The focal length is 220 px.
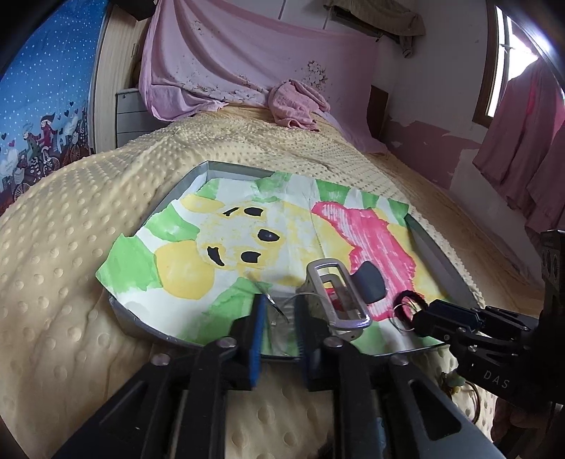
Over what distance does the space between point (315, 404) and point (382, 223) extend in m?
0.28

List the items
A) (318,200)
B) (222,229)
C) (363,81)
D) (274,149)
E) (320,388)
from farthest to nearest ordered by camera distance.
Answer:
1. (363,81)
2. (274,149)
3. (318,200)
4. (222,229)
5. (320,388)

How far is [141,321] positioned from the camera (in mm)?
94

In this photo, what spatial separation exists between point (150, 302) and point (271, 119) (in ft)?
3.70

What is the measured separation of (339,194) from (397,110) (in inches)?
65.20

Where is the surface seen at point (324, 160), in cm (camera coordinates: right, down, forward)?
(12.7, -24.1, 57.0)

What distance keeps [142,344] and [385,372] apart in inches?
5.22

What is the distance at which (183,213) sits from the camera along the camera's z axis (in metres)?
0.21

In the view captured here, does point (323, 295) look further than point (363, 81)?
No

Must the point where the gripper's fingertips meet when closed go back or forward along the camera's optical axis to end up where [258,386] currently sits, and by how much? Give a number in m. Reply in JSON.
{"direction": "back", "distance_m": 0.022}

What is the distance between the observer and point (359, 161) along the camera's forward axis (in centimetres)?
68.2

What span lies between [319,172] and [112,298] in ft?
1.47

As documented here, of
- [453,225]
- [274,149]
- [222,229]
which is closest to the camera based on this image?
[222,229]

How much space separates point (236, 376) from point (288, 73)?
1.66m

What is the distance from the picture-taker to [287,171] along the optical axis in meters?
0.41

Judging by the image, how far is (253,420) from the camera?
3.62 inches

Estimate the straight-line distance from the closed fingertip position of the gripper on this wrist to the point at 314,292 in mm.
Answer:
29

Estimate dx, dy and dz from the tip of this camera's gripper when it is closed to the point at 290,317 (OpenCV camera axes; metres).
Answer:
(0.009, 0.018, 0.025)

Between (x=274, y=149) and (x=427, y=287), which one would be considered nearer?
(x=427, y=287)

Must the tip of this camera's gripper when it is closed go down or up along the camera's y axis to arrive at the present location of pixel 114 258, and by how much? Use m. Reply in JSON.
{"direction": "up", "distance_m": 0.027}

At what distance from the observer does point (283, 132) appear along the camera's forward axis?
2.420 ft

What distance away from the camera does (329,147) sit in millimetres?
735

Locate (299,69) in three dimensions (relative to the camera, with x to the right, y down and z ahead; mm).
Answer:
(145, -1244, 1158)

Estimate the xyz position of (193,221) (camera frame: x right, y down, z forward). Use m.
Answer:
(-0.088, -0.025, 0.211)

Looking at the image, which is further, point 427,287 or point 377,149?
point 377,149

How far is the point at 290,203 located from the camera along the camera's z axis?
294mm

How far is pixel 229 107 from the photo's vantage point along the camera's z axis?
3.198ft
